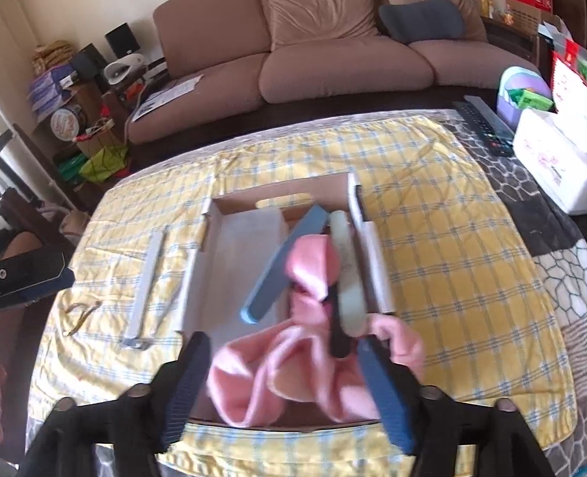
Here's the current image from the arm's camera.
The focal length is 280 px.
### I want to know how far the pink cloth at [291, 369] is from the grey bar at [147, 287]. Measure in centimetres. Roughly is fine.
26 centimetres

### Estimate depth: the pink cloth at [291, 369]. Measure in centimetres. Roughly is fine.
18 centimetres

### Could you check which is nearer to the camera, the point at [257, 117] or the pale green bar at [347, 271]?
The pale green bar at [347, 271]

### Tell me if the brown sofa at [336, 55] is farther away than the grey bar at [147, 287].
Yes

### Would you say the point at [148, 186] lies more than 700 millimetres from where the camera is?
No

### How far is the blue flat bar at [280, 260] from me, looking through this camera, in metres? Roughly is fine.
0.25 metres

